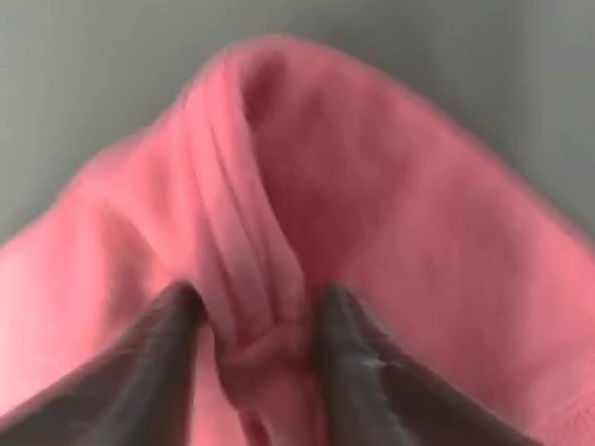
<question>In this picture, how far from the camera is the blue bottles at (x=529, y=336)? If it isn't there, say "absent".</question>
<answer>absent</answer>
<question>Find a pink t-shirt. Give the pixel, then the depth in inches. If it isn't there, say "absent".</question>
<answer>(x=299, y=207), 5.5 inches</answer>
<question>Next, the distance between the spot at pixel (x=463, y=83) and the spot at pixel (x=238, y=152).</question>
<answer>about 1.7 inches</answer>
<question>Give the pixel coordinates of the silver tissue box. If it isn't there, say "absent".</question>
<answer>absent</answer>
